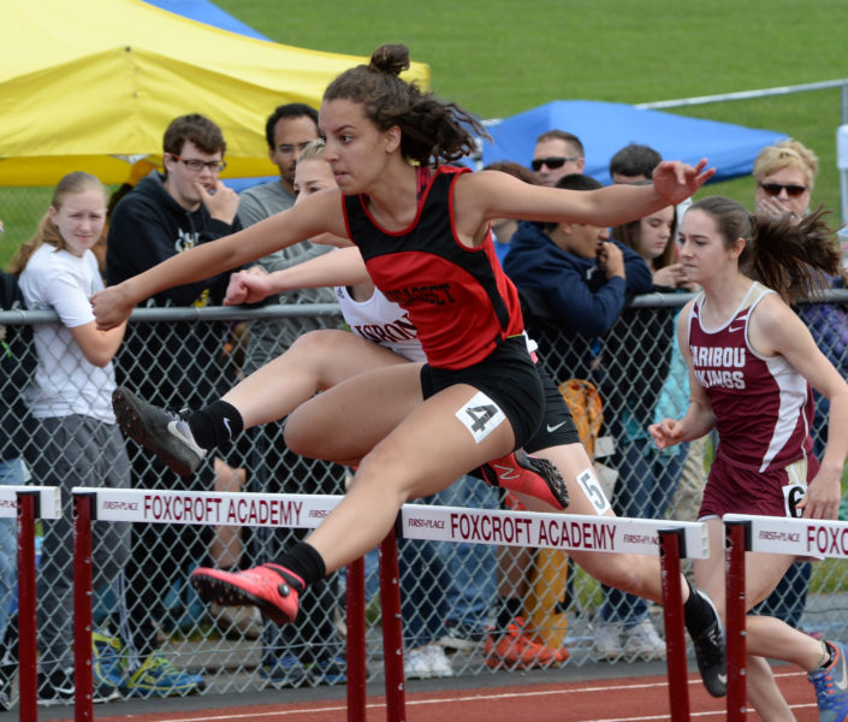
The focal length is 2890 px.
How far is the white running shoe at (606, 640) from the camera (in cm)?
1350.0
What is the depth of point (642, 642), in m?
13.58
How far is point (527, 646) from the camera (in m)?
13.32
